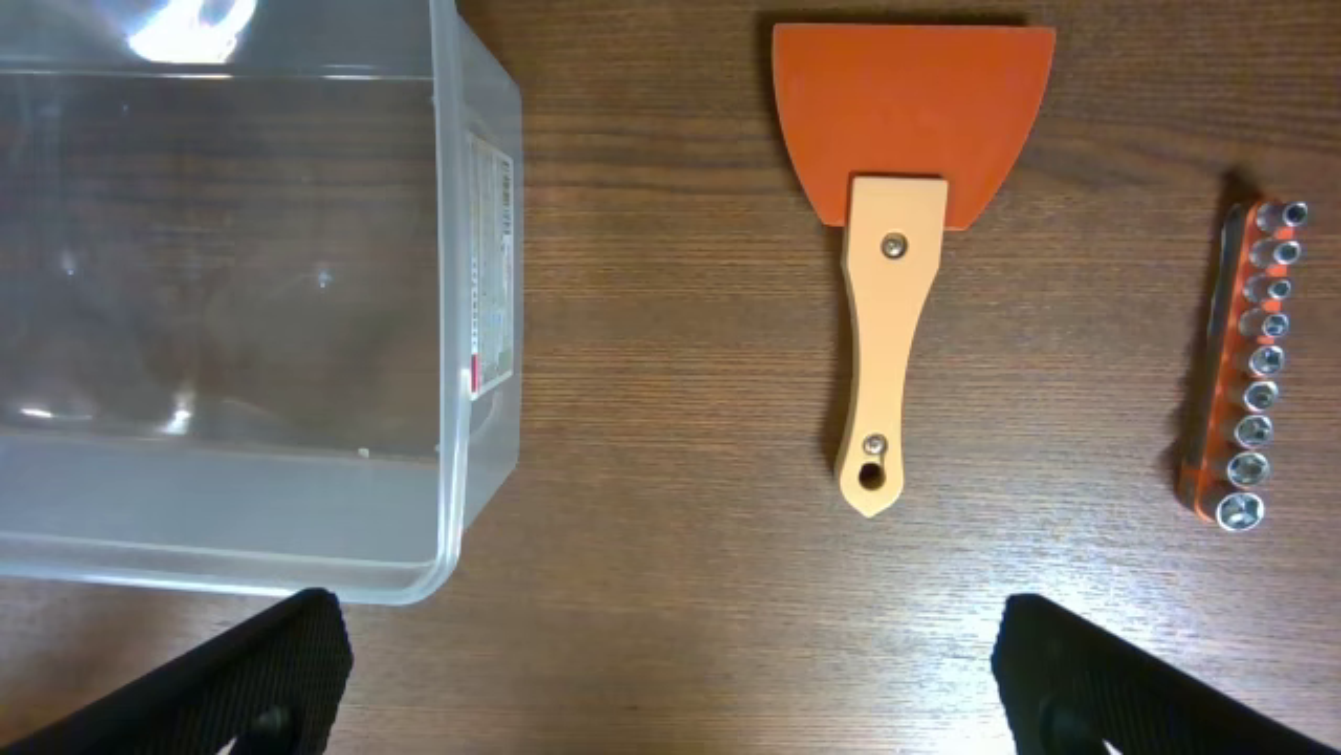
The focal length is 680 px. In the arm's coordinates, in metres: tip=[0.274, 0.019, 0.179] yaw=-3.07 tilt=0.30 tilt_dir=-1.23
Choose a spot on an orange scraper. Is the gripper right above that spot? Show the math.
Orange scraper: pixel (910, 101)
Going straight down, the gripper lands at: (704, 396)
Gap right in the picture ≈ 0.073 m
Gap up in the picture ≈ 0.113 m
Picture right, in the arm's axes = (cos(yaw), sin(yaw)) = (cos(-3.07), sin(-3.07)) = (-0.997, -0.072)
Picture up, in the arm's axes = (-sin(yaw), cos(yaw)) = (0.072, -0.997)
Move = gap right · picture right + gap up · picture up = 0.073 · (-0.997, -0.072) + 0.113 · (0.072, -0.997) = (-0.065, -0.118) m
Goal = tip + move = (0.274, 0.019) + (-0.065, -0.118) = (0.209, -0.099) m
Distance to move = √((-0.065)² + (-0.118)²) = 0.135 m
Lined up (within 0.02 m)? 0.135 ≥ 0.02, so no
